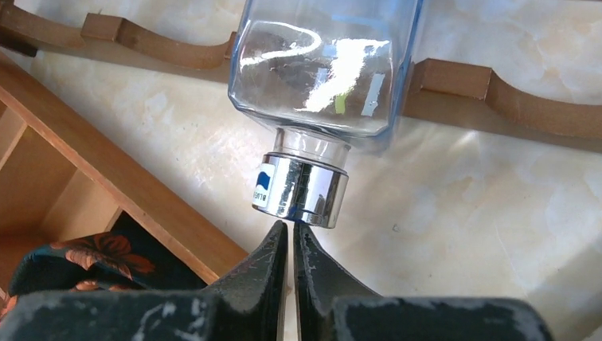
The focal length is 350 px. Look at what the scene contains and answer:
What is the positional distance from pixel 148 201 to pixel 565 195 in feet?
0.683

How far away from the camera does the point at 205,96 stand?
0.221 meters

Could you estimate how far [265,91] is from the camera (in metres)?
0.115

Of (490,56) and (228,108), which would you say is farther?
(228,108)

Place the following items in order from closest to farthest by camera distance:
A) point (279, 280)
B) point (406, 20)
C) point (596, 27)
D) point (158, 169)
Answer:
point (279, 280) < point (406, 20) < point (596, 27) < point (158, 169)

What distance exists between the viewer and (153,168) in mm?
224

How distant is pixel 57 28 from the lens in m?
0.227

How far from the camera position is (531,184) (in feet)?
0.554

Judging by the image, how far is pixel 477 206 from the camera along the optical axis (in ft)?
0.571

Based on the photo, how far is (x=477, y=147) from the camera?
6.97 inches

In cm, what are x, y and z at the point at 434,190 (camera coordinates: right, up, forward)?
(7.0, -1.1, 18.0)

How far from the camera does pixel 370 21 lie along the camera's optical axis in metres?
0.105

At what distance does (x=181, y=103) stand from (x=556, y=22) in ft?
0.707

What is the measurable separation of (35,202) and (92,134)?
0.192 feet

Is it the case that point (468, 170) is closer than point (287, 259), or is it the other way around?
point (287, 259)

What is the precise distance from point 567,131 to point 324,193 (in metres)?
0.116

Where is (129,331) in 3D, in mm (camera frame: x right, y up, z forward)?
(-16, -15, 31)

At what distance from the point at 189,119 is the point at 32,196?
11.3 cm

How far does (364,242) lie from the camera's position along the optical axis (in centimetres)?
18.6

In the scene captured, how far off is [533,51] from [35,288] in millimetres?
263

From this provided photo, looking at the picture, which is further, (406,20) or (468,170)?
(468,170)

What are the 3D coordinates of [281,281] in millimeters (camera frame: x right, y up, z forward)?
(-5, -27, 82)

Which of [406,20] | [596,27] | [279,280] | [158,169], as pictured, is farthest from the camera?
[158,169]
